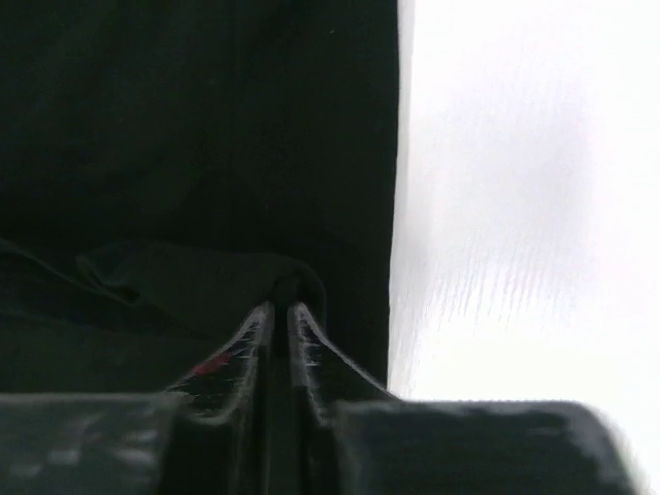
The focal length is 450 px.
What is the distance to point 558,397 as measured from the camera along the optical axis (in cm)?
19.5

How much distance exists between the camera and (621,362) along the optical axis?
7.58 inches

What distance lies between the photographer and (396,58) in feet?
0.639

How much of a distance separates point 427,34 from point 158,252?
14.9cm

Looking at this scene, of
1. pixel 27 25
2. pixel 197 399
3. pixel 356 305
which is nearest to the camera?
pixel 197 399

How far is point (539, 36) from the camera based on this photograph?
0.643ft

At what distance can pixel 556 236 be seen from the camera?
0.641 feet

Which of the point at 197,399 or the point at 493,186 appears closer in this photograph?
the point at 197,399

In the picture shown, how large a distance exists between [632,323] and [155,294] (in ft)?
0.638

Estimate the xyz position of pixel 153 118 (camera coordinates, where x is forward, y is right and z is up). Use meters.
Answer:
(0.201, -0.082, 0.060)

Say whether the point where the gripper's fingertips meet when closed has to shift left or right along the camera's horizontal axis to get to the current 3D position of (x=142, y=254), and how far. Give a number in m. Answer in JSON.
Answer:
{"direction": "left", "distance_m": 0.058}

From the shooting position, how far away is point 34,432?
3.1cm

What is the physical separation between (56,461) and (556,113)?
213mm

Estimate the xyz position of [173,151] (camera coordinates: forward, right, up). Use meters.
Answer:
(0.200, -0.072, 0.044)

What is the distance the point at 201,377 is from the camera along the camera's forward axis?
0.084 metres

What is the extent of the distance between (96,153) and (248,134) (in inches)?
2.99

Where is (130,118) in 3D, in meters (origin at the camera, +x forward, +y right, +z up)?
(0.202, -0.094, 0.061)

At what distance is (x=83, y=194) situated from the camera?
0.669ft

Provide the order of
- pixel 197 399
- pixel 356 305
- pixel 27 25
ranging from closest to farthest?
1. pixel 197 399
2. pixel 356 305
3. pixel 27 25

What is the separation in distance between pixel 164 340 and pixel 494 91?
0.180m

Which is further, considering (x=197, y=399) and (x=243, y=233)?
(x=243, y=233)

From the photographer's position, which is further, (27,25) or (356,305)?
(27,25)

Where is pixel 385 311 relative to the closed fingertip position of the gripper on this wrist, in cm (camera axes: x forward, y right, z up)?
(4.4, 3.9, -0.6)

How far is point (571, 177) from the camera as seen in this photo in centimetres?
19.5

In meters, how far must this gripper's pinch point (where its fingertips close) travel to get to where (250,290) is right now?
0.014

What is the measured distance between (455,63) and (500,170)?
0.051m

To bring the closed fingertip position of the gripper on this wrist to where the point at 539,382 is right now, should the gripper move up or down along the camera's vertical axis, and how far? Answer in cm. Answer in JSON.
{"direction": "down", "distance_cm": 3.6}
